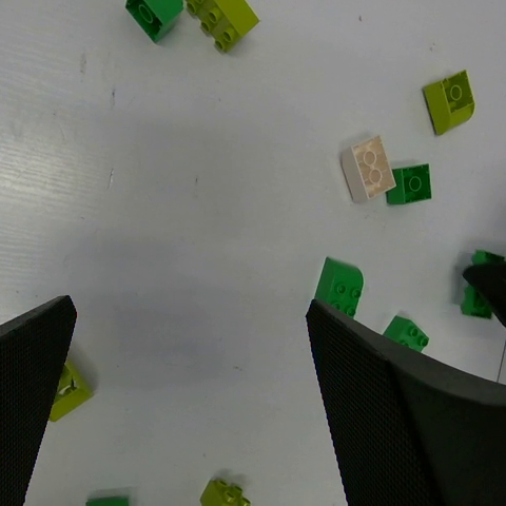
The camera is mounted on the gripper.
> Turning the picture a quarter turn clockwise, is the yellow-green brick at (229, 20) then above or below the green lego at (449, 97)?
above
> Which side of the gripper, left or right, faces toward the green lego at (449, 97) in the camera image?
right
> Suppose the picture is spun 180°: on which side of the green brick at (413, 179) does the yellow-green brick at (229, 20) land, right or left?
right
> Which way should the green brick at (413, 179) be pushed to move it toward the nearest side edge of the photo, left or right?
right
